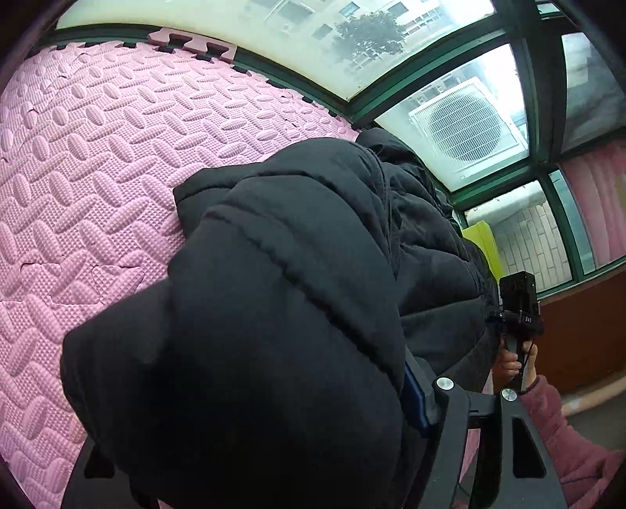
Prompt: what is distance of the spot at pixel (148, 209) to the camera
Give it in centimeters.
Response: 15.1 centimeters

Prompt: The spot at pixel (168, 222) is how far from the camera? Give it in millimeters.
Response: 161 millimeters

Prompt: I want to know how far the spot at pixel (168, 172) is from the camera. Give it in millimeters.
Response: 169 millimeters

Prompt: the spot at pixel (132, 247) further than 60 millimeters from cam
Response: yes

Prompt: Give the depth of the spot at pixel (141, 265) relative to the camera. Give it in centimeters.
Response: 14.0 centimeters

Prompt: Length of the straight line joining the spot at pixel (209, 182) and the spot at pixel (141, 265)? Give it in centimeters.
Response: 7.9 centimeters

